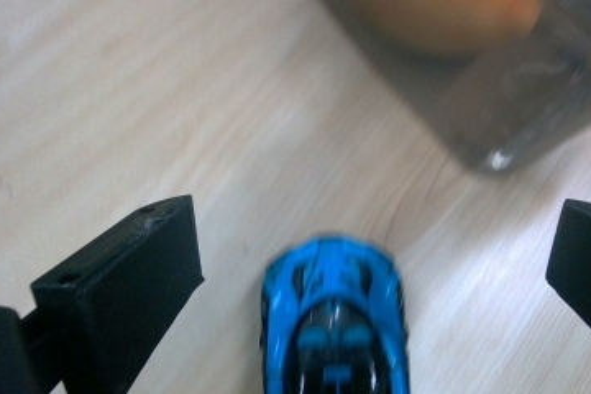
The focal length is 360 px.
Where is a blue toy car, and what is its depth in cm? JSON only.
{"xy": [334, 337], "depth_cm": 15.0}
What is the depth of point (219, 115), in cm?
21.9
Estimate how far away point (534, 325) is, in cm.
18.4
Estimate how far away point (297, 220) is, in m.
0.200
